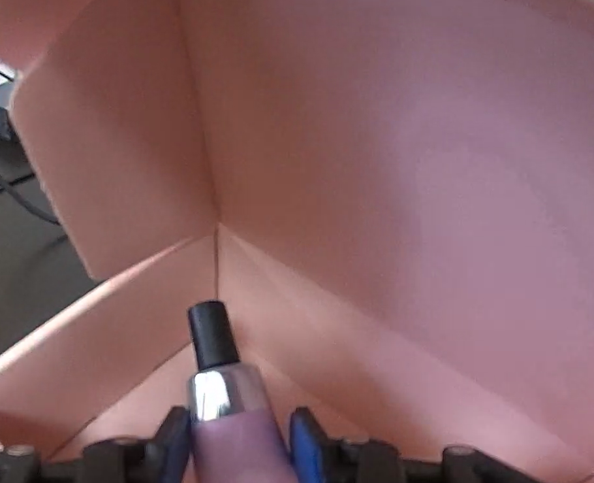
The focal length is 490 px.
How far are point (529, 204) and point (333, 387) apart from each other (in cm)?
12.0

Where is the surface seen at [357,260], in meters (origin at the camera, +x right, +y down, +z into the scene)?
(0.018, 0.005, 0.140)

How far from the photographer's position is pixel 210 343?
13.6 cm

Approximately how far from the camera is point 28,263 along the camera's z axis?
236 mm

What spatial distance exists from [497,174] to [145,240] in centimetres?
11.1

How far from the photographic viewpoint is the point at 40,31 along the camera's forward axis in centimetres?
9.0

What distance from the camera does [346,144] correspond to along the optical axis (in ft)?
0.36

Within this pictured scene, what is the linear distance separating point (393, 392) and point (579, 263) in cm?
9.4

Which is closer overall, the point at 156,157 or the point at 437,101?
the point at 437,101

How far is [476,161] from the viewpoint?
0.09 metres

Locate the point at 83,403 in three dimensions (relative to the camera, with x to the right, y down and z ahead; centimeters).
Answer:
(-7.9, 5.9, 16.0)

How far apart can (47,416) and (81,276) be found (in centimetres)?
10.4

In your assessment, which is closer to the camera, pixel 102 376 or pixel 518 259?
pixel 518 259

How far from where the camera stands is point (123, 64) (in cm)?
10.8

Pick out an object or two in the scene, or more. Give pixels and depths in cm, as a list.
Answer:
- lilac tube (253, 481): 10.8 cm
- pink box (462, 154): 9.5 cm

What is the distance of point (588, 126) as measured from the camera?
0.07 meters

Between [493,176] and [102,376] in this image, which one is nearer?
[493,176]

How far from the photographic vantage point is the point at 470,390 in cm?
14.4
